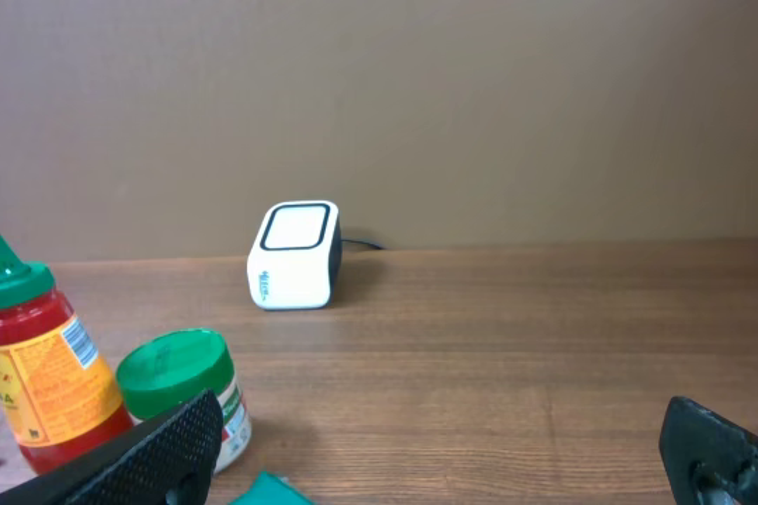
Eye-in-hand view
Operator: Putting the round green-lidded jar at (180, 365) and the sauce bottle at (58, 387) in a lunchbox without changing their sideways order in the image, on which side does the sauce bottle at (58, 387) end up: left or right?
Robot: left
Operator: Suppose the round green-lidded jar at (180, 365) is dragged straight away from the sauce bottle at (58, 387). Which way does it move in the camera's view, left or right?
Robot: right
